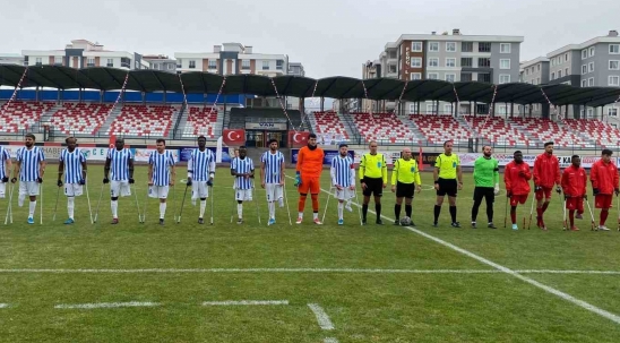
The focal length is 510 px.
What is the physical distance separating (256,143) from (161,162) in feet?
130

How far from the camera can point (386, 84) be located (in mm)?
46387

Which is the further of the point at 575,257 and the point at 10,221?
the point at 10,221

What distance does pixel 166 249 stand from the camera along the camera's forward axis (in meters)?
9.16

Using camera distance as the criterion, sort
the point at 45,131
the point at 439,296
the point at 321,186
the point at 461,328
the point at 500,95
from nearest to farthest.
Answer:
the point at 461,328
the point at 439,296
the point at 321,186
the point at 45,131
the point at 500,95

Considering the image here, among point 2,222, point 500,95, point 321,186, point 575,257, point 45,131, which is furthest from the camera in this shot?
point 500,95

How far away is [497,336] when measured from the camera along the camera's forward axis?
518 centimetres

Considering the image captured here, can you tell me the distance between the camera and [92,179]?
25.1 m

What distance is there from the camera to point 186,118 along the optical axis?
161 ft

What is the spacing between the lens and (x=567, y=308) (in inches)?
246

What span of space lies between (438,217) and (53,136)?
39.6 metres

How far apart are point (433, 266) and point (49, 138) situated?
4297 centimetres

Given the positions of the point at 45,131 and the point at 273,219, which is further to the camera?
the point at 45,131

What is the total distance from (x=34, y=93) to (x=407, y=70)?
167 ft

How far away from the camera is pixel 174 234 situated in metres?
10.8

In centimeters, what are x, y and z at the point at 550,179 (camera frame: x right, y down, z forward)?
(618, 20, 1326)

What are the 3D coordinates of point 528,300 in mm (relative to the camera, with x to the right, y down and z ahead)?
(2756, 1623, 6523)

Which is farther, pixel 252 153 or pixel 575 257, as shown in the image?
pixel 252 153

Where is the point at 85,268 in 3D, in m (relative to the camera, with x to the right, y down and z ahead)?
(-3.37, 1.46, 7.51)

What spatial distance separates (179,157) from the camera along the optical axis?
3958 centimetres

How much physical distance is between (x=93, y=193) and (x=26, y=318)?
48.5 ft

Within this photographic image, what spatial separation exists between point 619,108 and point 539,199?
264 ft

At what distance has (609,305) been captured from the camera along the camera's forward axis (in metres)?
6.41
